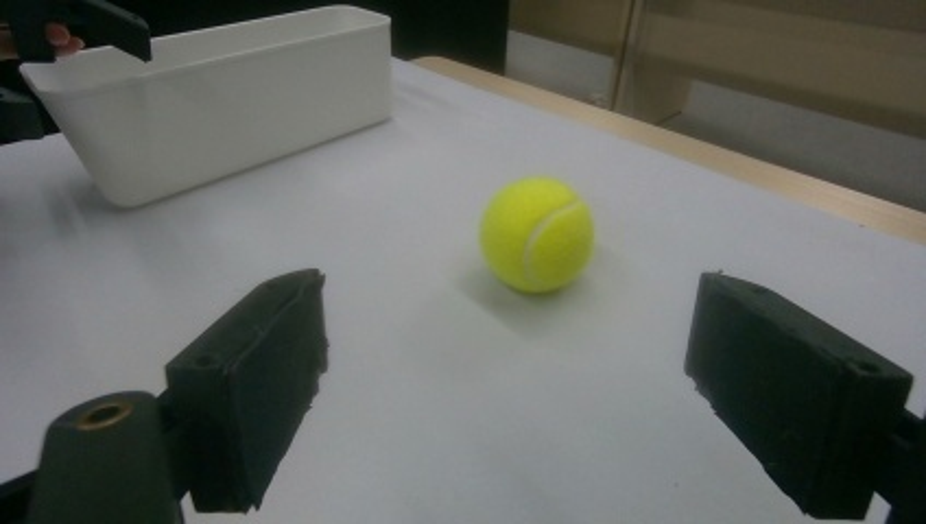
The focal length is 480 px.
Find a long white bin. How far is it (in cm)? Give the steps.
Location: (217, 99)
Edges: (65, 136), (390, 77)
Size in the image = sqrt((390 - 65)^2 + (136 - 77)^2) = 330 px
True size ≈ 26.2 cm
Distance from the camera = focal length * true size / size in the image = 480 * 26.2 / 330 = 38.1 cm
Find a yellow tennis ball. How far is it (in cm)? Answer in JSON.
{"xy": [536, 234], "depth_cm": 25.5}
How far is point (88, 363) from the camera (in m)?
0.257
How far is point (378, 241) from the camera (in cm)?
33.9
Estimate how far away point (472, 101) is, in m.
0.533
